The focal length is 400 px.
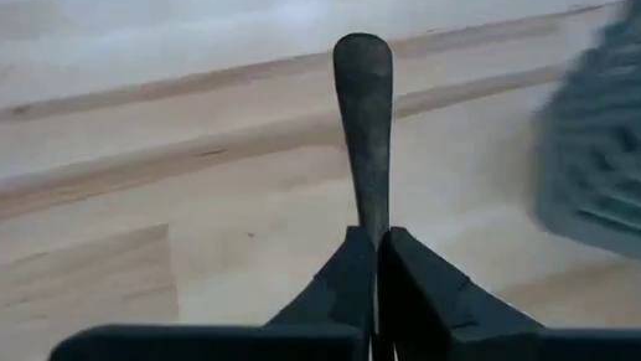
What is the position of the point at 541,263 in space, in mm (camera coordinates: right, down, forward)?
(118, 44, 210)

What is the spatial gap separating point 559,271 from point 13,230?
0.27 meters

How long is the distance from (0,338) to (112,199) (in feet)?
0.23

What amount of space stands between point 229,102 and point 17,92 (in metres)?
0.12

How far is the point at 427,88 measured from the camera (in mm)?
262

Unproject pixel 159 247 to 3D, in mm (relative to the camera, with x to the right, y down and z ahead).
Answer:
(-77, 32, 192)

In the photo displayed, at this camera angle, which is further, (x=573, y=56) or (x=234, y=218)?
(x=573, y=56)

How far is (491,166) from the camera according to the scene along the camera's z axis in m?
0.24

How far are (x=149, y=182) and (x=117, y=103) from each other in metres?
0.06

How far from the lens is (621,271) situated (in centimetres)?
21.2

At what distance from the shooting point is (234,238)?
7.83 inches

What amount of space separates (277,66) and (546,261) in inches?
7.65

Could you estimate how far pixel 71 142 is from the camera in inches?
8.45

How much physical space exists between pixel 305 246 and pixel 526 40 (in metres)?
0.24

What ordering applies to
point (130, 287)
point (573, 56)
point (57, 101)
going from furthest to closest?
point (573, 56) → point (57, 101) → point (130, 287)

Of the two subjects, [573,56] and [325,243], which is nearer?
[325,243]

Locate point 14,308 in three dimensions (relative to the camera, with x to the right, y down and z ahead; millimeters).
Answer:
(-131, 55, 173)

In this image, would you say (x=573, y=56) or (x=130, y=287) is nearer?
(x=130, y=287)

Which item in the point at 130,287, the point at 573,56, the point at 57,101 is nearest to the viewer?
the point at 130,287

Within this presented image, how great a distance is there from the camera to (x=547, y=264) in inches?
8.27

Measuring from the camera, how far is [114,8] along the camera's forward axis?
26.6 centimetres

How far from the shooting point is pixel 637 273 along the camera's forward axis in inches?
8.39

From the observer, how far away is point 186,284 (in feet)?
0.61
